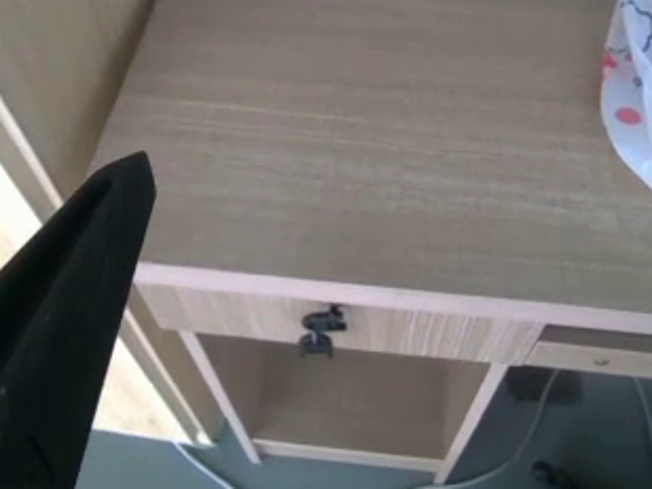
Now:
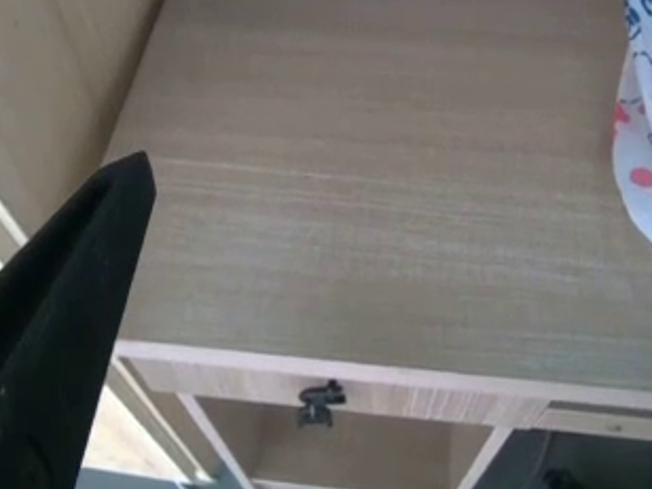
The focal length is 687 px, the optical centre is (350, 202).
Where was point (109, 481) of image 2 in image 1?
[111, 444]
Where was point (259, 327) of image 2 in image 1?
[265, 252]
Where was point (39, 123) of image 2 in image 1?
[57, 61]
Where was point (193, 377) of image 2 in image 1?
[198, 307]
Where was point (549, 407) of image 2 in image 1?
[541, 338]
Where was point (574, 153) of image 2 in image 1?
[565, 99]
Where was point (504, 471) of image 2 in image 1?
[498, 436]
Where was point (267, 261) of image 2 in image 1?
[273, 194]
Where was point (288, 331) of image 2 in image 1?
[293, 256]
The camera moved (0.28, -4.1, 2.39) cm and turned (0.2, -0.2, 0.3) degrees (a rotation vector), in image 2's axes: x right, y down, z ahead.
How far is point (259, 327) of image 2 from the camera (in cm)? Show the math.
Match in image 1: (265, 252)
Lens distortion: small
With the camera's turn undone = (265, 252) rotated by (-0.2, 0.2, -0.3) degrees = (268, 255)
Shift in y = 255 - 327 = -72 px
Pixels from centre = 255 - 202 = 53 px
Depth = (focal length * move down - pixels from centre * move ahead) / shift = (687 * (-4.1) - 53 * 2.39) / (-72) = (-2816.7 - 126.67) / (-72) = -2943.37 / (-72) = 40.9 cm
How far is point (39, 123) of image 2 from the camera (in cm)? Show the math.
Match in image 1: (57, 61)
Lens distortion: small
With the camera's turn undone = (57, 61) rotated by (-0.2, 0.2, -0.3) degrees = (59, 65)
Shift in y = 65 - 123 = -58 px
Pixels from centre = 65 - 202 = -137 px
Depth = (focal length * move down - pixels from centre * move ahead) / shift = (687 * (-4.1) - (-137) * 2.39) / (-58) = (-2816.7 - (-327.43)) / (-58) = -2489.27 / (-58) = 42.9 cm
